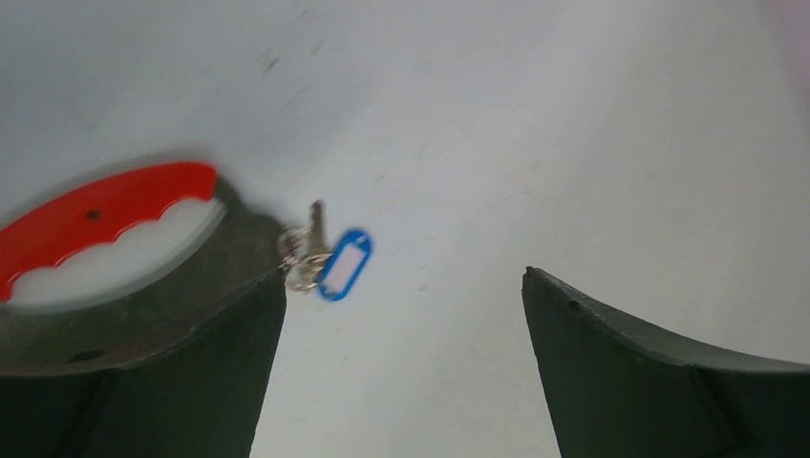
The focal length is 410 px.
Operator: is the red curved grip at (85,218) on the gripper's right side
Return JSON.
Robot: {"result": false}
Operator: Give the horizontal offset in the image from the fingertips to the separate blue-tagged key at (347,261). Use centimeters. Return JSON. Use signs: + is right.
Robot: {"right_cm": -3.7}
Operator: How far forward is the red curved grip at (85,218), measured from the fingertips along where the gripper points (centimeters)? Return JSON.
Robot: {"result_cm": 4.8}
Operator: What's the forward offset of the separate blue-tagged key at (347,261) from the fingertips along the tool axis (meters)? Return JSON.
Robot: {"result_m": 0.071}
